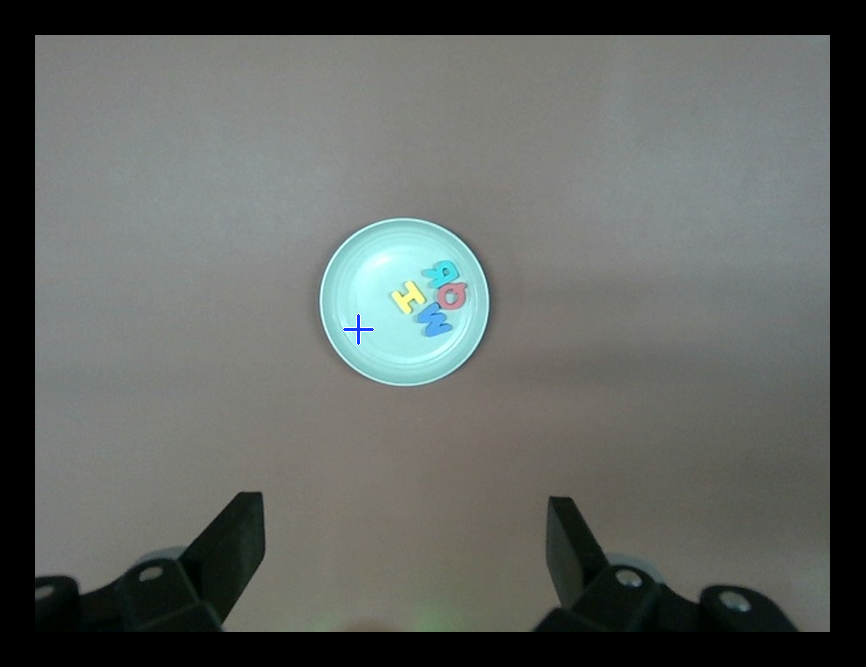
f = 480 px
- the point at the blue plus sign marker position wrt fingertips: 86mm left, then 36mm up, then 435mm forward
